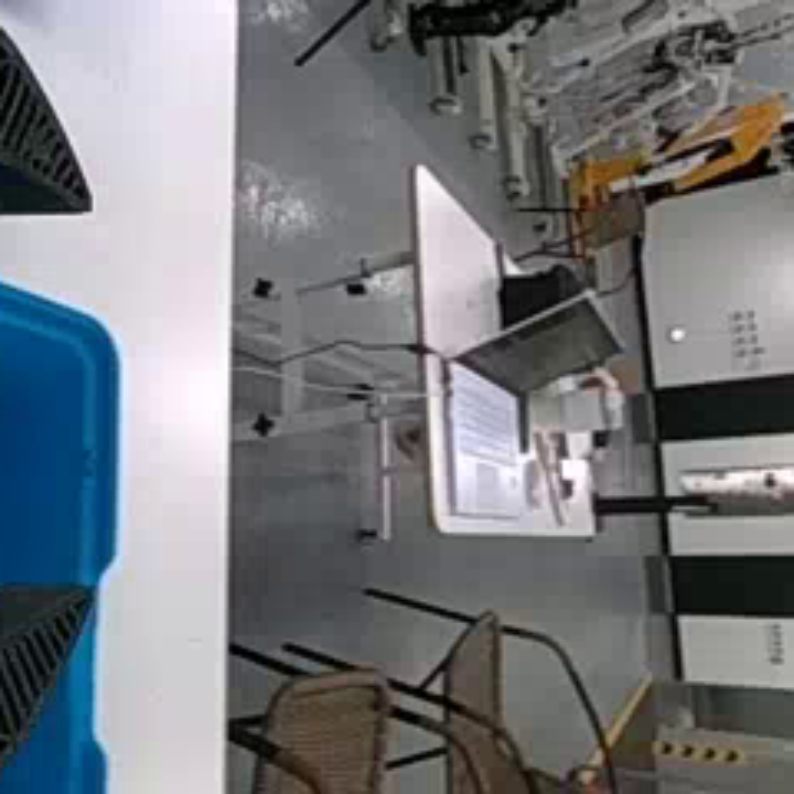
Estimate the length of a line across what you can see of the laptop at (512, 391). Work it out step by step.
Real size: about 34.6 cm
Endpoints: (451, 494), (569, 299)
Apparent size = sqrt((569 - 451)^2 + (494 - 299)^2) = 228 px
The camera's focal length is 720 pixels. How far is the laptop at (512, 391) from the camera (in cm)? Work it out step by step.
Depth = focal length * real size / apparent size = 720 * 34.6 / 228 = 109.3 cm
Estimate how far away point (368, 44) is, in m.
2.82
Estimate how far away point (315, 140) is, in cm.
236.8
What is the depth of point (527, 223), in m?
4.77
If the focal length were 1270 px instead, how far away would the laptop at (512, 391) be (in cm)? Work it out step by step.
Depth = focal length * real size / apparent size = 1270 * 34.6 / 228 = 192.7 cm
